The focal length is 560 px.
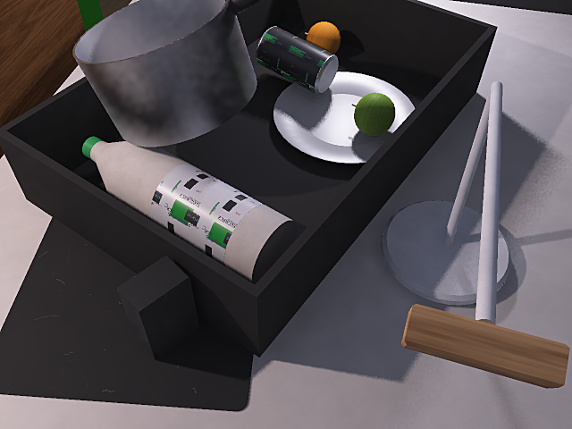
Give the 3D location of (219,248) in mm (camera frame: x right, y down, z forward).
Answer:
(-75, 39, 630)

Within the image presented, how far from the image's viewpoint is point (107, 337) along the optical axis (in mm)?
628

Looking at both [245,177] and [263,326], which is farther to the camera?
[245,177]

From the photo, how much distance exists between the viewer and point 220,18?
0.629 metres

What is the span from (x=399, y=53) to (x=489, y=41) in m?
0.166

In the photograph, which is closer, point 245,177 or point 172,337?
point 172,337

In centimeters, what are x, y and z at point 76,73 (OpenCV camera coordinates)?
(-35.9, -24.1, 96.1)

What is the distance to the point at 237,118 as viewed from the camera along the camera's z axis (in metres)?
0.883

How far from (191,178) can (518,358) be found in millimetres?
441

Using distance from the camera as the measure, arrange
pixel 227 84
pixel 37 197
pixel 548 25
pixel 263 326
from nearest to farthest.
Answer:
pixel 263 326 → pixel 227 84 → pixel 37 197 → pixel 548 25

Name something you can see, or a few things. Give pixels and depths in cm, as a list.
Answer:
- can (297, 60): 87.3 cm
- bottle (194, 206): 64.3 cm
- plate (332, 118): 88.0 cm
- pot (172, 74): 61.6 cm

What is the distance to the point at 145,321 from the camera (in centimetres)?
55.2

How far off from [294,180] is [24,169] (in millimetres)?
350

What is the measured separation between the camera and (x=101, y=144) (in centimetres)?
74.4

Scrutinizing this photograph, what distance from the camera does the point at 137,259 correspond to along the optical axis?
2.145 ft

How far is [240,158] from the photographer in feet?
2.696

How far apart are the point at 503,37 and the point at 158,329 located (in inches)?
33.47

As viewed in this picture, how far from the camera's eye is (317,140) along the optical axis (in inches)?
33.08
